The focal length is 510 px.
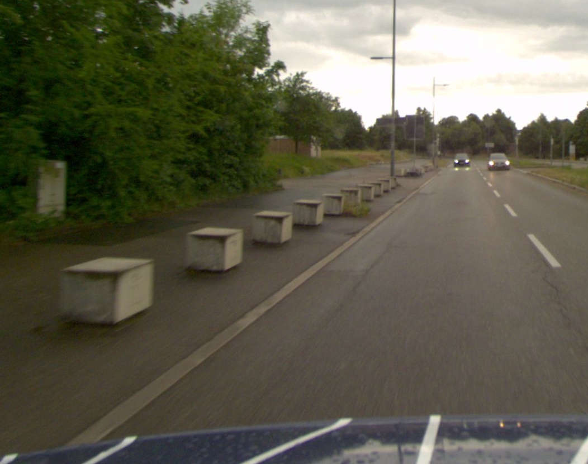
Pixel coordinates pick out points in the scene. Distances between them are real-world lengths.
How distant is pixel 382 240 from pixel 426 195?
10.8 m

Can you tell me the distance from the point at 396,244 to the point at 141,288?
5.51 metres

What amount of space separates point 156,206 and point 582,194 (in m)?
14.7

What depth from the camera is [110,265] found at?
8351 millimetres

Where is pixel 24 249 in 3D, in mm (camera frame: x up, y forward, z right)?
(-174, 9616, -3974)

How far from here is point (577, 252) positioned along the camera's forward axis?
7.73 m

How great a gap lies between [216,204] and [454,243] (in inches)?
310

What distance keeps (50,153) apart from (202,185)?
4.78 m

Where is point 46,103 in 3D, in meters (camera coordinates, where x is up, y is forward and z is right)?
(2.40, 10.54, -4.21)

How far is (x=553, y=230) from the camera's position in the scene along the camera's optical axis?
10.1 m

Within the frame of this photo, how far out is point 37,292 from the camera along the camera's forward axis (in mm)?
7061

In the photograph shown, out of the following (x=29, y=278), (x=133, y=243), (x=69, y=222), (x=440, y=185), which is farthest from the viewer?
(x=440, y=185)

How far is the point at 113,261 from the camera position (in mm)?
8728

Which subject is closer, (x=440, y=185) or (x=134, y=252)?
(x=134, y=252)

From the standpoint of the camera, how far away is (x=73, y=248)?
9.69 meters

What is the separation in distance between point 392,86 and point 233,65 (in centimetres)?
978

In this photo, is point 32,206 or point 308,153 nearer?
point 32,206

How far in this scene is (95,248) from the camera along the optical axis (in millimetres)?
9525

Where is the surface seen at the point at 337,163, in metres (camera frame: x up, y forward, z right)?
(5.53, 41.55, 3.82)

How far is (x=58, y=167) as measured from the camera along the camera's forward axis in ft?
38.4

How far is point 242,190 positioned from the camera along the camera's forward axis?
1728cm

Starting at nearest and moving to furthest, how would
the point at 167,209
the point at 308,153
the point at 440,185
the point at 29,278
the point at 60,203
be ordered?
the point at 29,278 < the point at 60,203 < the point at 167,209 < the point at 440,185 < the point at 308,153
